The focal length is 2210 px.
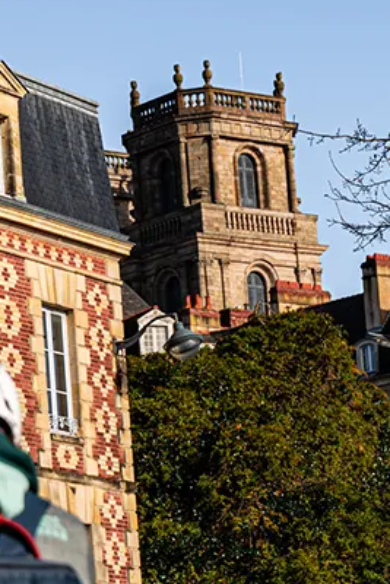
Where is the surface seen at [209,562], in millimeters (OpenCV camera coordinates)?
(266, 4955, 40463)

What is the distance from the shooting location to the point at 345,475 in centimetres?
4306

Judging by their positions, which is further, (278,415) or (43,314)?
(278,415)

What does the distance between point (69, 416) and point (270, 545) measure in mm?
12844

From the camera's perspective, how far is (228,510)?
40933mm

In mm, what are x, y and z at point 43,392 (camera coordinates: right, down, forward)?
(-1922, 1266, 27906)

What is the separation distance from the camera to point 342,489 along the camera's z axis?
42.2m

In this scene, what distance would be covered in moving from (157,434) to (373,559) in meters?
4.87

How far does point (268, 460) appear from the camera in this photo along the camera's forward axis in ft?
137

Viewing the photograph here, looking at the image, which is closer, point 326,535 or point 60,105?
point 60,105

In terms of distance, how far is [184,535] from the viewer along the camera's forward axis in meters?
40.6

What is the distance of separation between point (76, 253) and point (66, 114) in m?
2.10

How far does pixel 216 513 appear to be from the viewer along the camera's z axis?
135 ft

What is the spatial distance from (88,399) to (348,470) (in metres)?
15.2

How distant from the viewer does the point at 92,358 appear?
2916 cm

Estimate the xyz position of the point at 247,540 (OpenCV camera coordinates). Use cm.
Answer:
(97, 459, 4083)

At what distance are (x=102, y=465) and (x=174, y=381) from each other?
48.4 feet

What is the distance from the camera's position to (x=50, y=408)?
28.2m

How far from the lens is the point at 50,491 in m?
27.5

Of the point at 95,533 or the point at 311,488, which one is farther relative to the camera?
the point at 311,488

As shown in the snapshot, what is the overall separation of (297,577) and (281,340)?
23.3 ft
